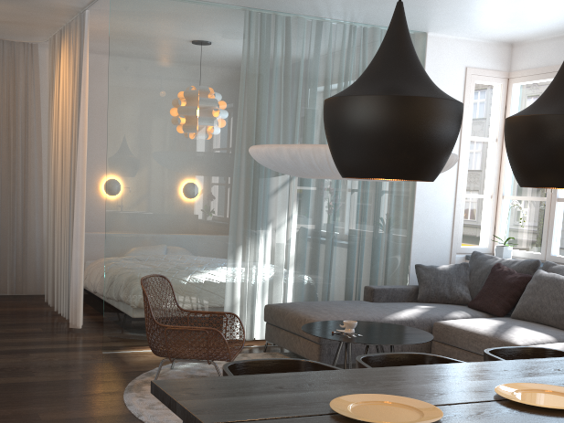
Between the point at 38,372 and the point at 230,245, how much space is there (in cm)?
195

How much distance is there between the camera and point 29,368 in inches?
222

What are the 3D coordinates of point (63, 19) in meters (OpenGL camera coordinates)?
(-1.99, 1.73, -7.50)

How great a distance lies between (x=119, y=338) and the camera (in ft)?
20.8

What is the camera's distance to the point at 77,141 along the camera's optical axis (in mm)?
7130

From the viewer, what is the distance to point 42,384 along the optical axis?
17.2 feet

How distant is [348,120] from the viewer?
234cm

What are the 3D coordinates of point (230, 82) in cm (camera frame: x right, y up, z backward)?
(-42, 103, -667)

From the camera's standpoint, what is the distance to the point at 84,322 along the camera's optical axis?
759 centimetres

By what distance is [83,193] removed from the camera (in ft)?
23.0

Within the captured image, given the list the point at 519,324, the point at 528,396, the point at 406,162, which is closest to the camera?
the point at 406,162

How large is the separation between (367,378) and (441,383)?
270mm

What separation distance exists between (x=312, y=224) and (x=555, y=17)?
8.24 feet

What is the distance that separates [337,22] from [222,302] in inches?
101

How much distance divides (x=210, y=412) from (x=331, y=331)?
279 cm

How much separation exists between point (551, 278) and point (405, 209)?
5.37ft

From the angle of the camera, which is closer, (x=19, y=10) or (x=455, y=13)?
(x=455, y=13)

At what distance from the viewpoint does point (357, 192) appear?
23.8ft

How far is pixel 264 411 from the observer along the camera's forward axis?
247cm

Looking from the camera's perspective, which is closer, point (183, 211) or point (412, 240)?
point (183, 211)

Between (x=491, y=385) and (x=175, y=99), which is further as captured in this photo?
(x=175, y=99)

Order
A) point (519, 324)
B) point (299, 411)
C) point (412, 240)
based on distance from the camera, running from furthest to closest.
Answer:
point (412, 240), point (519, 324), point (299, 411)

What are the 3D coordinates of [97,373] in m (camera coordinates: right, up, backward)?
(-1.32, -1.15, -5.62)
